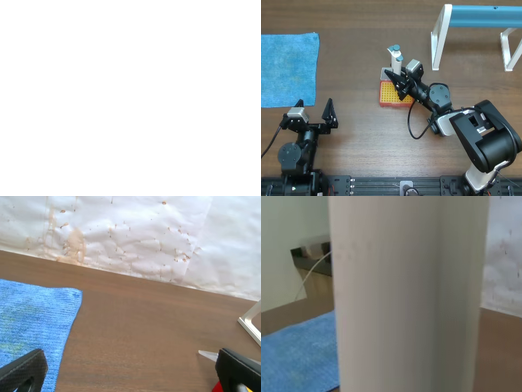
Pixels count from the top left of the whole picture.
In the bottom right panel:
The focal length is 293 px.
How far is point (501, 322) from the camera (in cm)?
54.3
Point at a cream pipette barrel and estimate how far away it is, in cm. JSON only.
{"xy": [410, 302], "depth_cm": 4.7}
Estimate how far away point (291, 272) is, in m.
1.77
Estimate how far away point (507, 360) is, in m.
0.42
